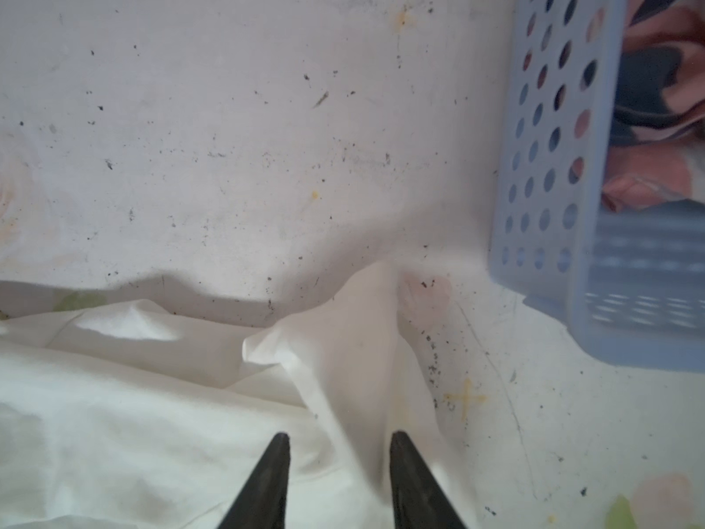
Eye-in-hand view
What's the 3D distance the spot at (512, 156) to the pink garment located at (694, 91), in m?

Close to 0.060 meters.

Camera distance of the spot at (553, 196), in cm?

Depth: 11.9 centimeters.

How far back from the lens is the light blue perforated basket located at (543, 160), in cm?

Approximately 12.8 centimeters.

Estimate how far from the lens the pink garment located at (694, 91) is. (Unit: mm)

The depth is 119 millimeters.

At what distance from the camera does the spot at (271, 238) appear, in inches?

7.0 inches.

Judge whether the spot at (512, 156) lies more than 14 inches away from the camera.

no

